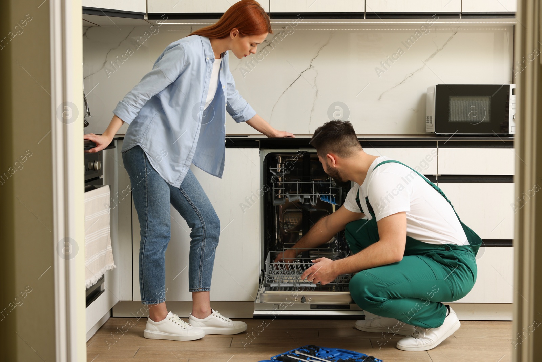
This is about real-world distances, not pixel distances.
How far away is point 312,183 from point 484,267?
0.86m

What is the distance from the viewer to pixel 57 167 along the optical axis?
927mm

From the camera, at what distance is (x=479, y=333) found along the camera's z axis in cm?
207

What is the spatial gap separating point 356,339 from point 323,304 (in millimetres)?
359

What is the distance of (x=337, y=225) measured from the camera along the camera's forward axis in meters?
2.08

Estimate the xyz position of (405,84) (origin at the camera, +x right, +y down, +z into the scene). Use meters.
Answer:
(0.75, -0.54, 2.64)

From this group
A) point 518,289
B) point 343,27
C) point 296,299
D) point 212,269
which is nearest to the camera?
point 518,289

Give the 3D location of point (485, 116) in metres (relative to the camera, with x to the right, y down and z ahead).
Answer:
(1.04, -0.31, 2.31)

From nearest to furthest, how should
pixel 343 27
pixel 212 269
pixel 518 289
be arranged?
pixel 518 289, pixel 212 269, pixel 343 27

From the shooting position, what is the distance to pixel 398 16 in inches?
90.7

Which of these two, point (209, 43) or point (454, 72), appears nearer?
point (209, 43)

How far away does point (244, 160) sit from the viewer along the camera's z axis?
212cm

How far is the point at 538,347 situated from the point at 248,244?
142cm

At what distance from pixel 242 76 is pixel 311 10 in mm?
566

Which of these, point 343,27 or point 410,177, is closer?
point 410,177

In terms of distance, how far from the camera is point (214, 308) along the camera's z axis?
89.6 inches

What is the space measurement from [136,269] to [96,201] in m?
0.47

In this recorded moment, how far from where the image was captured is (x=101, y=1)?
2.19 m

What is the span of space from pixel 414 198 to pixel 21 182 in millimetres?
1349

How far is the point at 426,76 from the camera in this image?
8.64ft

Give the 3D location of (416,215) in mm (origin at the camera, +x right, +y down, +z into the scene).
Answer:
(553, 132, 1799)

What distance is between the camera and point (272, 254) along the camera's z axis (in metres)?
2.22
